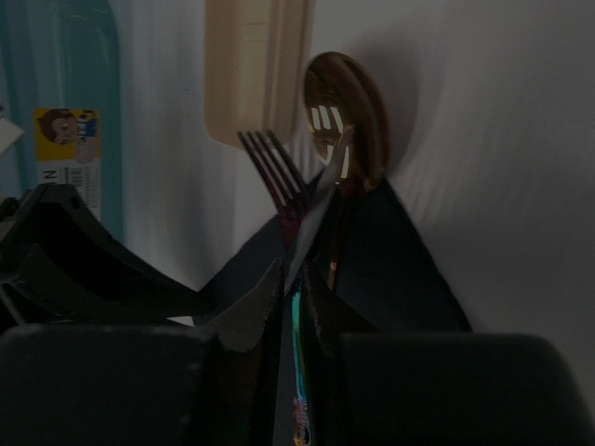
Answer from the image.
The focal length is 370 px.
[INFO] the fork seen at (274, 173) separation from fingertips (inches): 2
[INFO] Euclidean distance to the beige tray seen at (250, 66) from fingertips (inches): 4
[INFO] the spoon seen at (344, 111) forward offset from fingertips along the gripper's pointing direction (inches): 1
